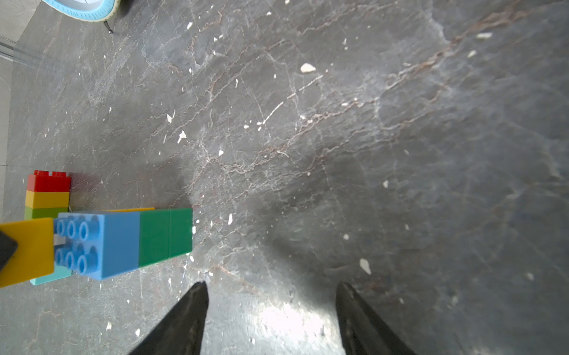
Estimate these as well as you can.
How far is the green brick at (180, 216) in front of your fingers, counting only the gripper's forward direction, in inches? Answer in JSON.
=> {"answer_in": 2}
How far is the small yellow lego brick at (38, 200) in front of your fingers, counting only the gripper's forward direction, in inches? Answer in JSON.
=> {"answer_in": 5}
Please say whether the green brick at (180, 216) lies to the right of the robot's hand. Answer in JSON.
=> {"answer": false}
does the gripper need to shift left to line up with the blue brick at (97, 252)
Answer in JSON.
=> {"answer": true}
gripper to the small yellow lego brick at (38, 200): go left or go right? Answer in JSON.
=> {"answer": "left"}
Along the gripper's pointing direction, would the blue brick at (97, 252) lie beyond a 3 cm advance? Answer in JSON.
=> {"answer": false}
